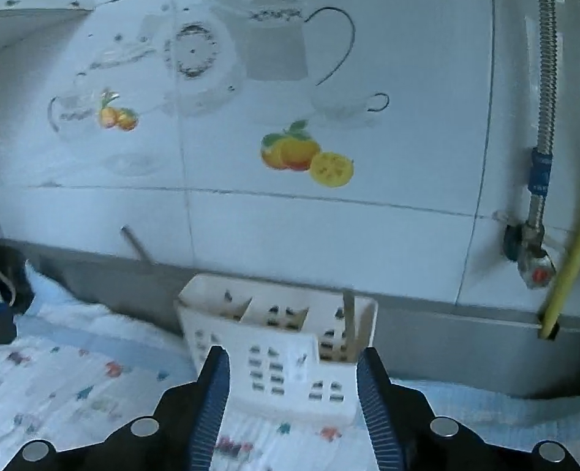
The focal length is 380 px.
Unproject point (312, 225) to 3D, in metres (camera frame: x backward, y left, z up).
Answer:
(-0.416, -0.024, 0.011)

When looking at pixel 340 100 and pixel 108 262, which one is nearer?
pixel 340 100

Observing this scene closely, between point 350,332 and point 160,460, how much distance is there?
32.7cm

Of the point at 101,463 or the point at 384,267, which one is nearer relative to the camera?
the point at 101,463

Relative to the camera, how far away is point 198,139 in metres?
0.411

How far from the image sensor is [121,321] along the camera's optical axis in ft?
1.645

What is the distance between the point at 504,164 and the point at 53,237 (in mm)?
660

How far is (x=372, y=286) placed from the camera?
16.74 inches

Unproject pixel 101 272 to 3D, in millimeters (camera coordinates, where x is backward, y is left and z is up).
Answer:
(-519, 285, -53)

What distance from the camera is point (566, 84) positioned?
0.897ft

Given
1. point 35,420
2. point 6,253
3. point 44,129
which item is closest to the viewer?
point 35,420

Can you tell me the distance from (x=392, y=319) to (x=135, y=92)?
0.404 metres

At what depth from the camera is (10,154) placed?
0.508m

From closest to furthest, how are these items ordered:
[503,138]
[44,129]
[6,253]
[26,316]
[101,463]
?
[101,463] < [503,138] < [44,129] < [26,316] < [6,253]

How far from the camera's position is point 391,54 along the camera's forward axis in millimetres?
320

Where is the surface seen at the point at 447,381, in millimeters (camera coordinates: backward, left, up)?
(-416, -197, -180)

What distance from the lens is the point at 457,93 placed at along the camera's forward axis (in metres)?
0.317

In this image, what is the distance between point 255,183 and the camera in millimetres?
414

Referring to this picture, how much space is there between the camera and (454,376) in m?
0.410

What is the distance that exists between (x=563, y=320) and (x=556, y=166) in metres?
0.185

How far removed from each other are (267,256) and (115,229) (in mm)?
233

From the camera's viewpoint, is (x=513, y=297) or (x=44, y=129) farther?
(x=44, y=129)

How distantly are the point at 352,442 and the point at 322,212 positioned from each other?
10.00 inches
